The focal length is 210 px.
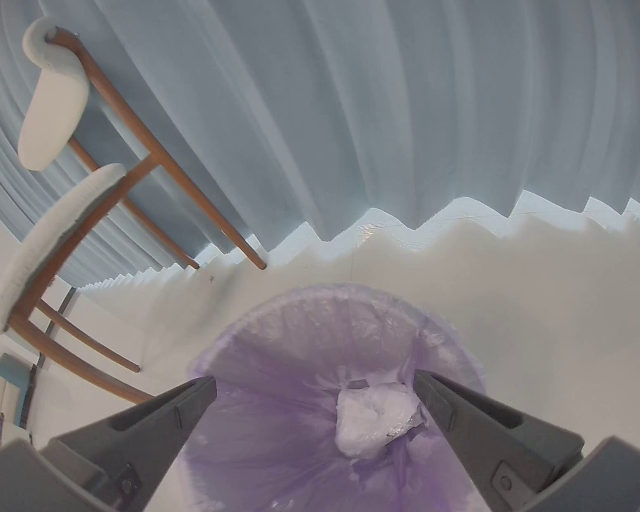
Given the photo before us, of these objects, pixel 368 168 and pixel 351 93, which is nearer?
pixel 351 93

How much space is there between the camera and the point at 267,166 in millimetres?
480

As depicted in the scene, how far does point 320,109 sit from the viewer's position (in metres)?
0.350

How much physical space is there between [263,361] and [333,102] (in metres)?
0.432

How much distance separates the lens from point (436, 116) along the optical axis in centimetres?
31.0

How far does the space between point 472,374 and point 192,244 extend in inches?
32.62

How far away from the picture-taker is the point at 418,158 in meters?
0.345

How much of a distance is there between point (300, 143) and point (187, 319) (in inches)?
23.44

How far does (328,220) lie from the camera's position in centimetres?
49.5

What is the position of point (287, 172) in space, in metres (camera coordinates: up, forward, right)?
(0.168, 0.417, -0.065)

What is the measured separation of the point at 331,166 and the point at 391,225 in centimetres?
22.3

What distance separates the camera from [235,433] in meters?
0.155

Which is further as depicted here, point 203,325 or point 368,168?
point 203,325

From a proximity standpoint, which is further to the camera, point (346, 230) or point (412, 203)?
point (346, 230)

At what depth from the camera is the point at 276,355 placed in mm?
194

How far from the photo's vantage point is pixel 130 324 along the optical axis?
0.706 m

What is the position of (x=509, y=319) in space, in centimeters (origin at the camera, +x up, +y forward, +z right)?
(-10.3, 28.6, 32.9)

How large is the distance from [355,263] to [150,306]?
0.837m

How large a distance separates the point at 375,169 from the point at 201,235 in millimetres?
602

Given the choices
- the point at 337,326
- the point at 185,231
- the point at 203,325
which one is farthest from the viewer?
the point at 185,231

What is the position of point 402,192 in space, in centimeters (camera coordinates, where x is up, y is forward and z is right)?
(12.9, 41.4, 16.7)

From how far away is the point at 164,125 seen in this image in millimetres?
338

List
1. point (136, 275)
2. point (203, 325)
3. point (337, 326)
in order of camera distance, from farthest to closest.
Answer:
1. point (136, 275)
2. point (203, 325)
3. point (337, 326)
